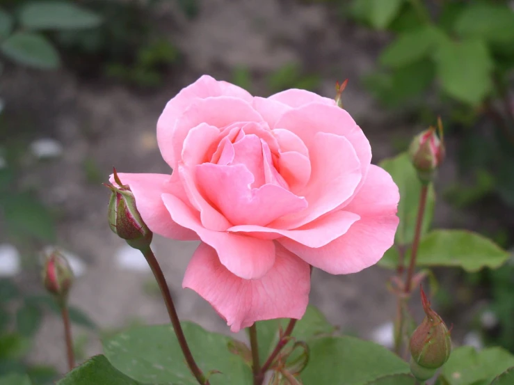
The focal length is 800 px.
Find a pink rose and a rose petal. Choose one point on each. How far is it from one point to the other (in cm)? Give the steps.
Pink rose: at (265, 197), depth ≈ 22.9 cm
Rose petal: at (307, 231), depth ≈ 22.9 cm
Offset across the image ≈ 1.5 cm
Depth offset = 22.9 - 22.9 = 0.0 cm
Distance = √(offset across the image² + depth offset²) = √(1.5² + 0.0²) = 1.5 cm
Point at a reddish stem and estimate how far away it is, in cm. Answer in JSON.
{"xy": [416, 237], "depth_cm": 31.3}
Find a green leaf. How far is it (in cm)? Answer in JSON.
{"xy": [350, 361], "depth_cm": 28.0}
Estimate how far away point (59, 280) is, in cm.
32.6
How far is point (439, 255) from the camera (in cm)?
34.4
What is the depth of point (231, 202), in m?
0.23
